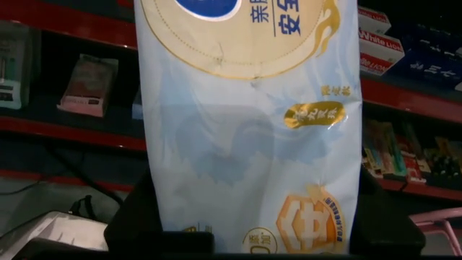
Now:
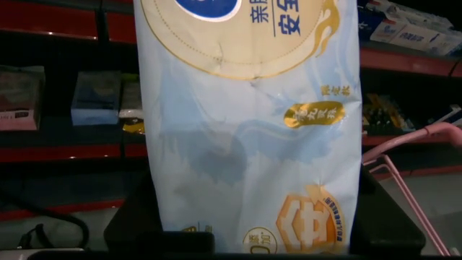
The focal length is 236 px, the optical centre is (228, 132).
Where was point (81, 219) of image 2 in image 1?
[121, 198]
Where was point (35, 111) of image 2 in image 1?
[104, 100]
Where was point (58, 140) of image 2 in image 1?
[117, 129]
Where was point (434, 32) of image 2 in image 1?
out of view
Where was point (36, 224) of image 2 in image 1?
[86, 194]
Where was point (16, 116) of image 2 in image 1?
[89, 102]
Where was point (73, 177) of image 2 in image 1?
[122, 159]
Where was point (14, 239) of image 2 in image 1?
[68, 203]
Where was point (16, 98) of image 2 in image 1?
[92, 86]
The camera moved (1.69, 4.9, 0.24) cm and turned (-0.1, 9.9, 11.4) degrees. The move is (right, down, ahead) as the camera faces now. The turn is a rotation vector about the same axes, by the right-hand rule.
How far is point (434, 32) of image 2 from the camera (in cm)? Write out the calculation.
Match in image 1: out of view, so can't triangulate
Depth by eye ≈ 55.3 cm
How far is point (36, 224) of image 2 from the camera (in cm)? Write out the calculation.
Match in image 1: (86, 194)
Lens distortion: small
With the camera's turn undone = (86, 194) rotated by (0.1, -9.9, -11.4) degrees = (42, 236)
Disparity in y = 236 − 224 = 12 px
Pixels from centre = 236 − 132 = 104 px
Depth = (focal length × move down − pixels from centre × move ahead) ÷ disparity = (236 × 4.9 − 104 × 0.24) ÷ 12 = (1156.4 − 24.96) ÷ 12 = 1131.44 ÷ 12 = 94.3 cm
